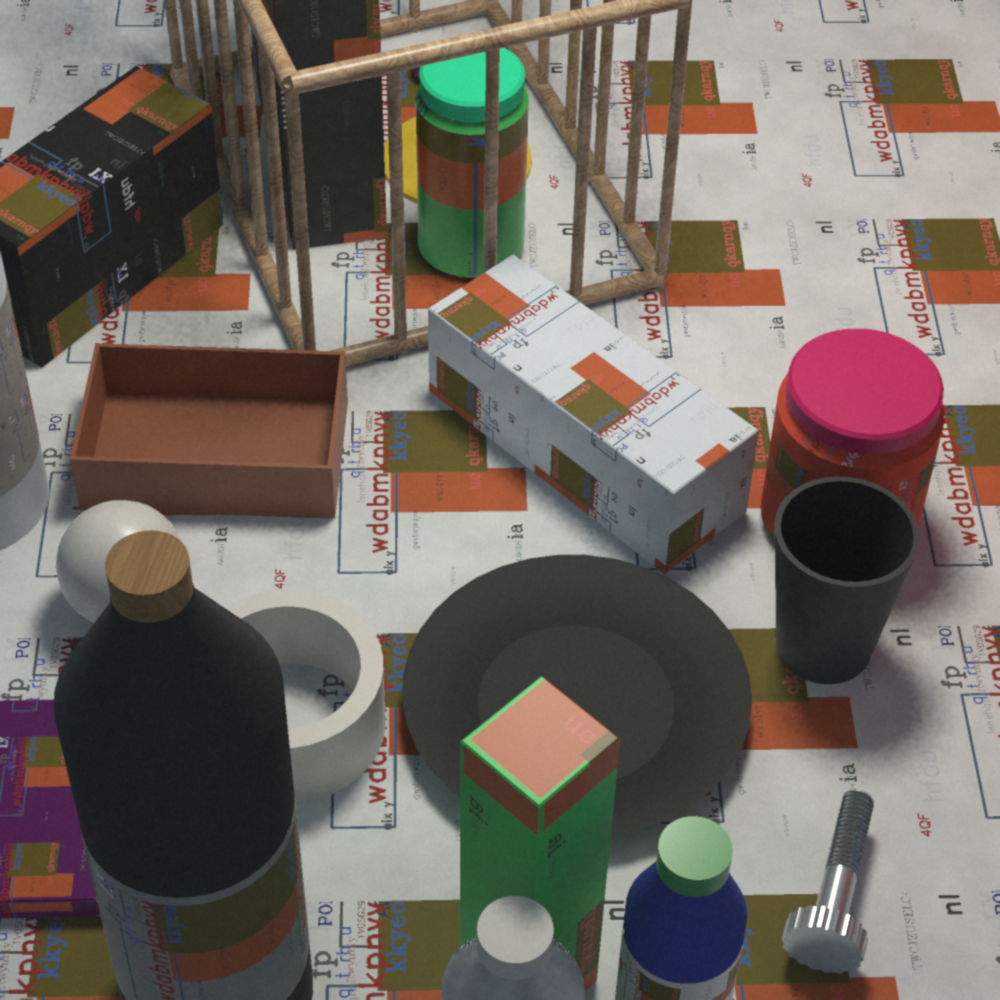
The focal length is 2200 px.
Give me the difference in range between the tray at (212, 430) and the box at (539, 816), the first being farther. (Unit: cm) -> 38.8
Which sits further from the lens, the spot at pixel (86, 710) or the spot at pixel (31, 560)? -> spot at pixel (31, 560)
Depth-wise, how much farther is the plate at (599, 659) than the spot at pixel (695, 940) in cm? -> 24.3
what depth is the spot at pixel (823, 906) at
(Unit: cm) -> 101.1
